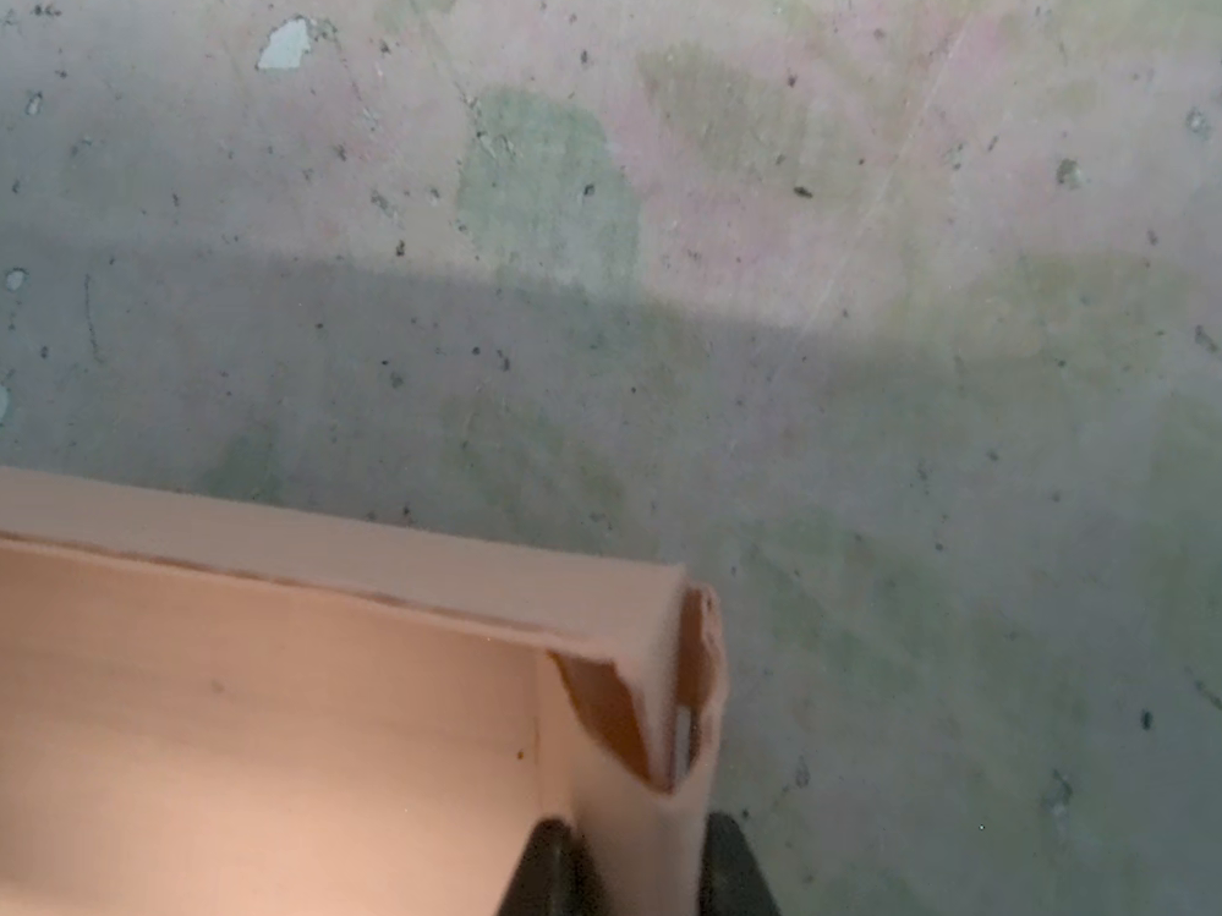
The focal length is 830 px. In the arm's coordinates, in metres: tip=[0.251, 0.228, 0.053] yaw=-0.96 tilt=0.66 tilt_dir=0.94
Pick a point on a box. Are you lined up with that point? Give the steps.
Box: at (198, 738)
Where the gripper would land, going straight down: (613, 861)
Gap right in the picture ~ -0.071 m
Gap up in the picture ~ 0.005 m
Picture right, in the arm's axes = (cos(yaw), sin(yaw)) = (cos(-0.96), sin(-0.96)) = (0.574, -0.819)
Picture up, in the arm's axes = (-sin(yaw), cos(yaw)) = (0.819, 0.574)
Move = gap right * picture right + gap up * picture up = -0.071 * (0.574, -0.819) + 0.005 * (0.819, 0.574) = (-0.037, 0.061) m
Goal = tip + move = (0.251, 0.228) + (-0.037, 0.061) = (0.214, 0.289) m
Distance to move = sqrt((-0.037)**2 + 0.061**2) = 0.071 m
Lined up (within 0.02 m)? 0.071 >= 0.02, so no
